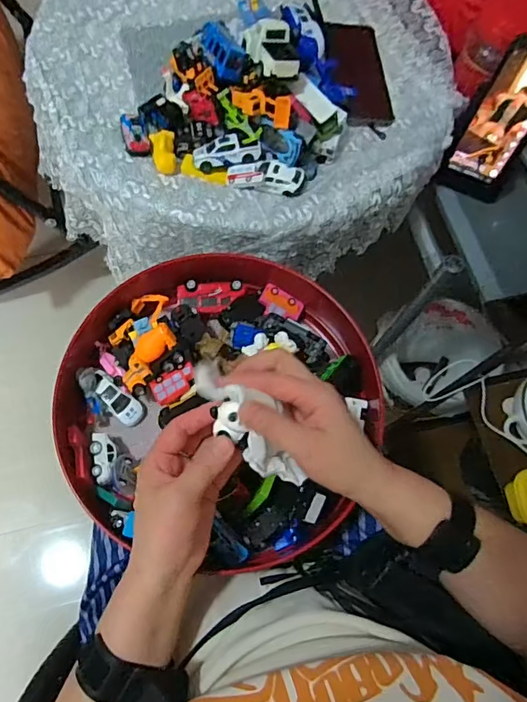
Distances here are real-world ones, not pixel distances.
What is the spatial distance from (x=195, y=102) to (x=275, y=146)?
0.353 ft

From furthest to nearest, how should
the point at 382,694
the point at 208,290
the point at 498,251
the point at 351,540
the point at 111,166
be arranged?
1. the point at 498,251
2. the point at 111,166
3. the point at 208,290
4. the point at 351,540
5. the point at 382,694

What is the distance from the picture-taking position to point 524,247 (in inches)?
34.18

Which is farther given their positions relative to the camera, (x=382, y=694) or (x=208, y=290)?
(x=208, y=290)

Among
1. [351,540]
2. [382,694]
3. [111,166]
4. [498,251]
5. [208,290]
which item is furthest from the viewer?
[498,251]

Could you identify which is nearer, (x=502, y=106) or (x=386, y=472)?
(x=386, y=472)

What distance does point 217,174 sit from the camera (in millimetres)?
627

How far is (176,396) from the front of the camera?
470 millimetres

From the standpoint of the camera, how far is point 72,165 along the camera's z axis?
611 mm

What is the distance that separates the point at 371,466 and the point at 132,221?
44.1 centimetres

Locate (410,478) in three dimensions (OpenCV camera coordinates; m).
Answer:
(0.110, 0.101, 0.362)

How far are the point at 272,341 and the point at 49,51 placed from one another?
0.528 m

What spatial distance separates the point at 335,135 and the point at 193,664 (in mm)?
611

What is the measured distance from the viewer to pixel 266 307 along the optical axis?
21.43 inches

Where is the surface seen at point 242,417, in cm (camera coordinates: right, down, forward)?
(-1.7, 5.2, 34.2)

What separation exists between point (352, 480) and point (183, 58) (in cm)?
54.5

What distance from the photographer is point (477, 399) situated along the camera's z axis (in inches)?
30.73

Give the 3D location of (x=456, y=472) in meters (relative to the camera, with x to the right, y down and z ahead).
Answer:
(0.426, 0.284, 1.073)

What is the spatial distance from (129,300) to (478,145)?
0.552 meters

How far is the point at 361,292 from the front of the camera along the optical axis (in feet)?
3.621

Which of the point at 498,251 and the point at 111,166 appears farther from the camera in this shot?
the point at 498,251

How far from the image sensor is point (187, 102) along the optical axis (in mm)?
621

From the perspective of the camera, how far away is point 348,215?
63.4 cm
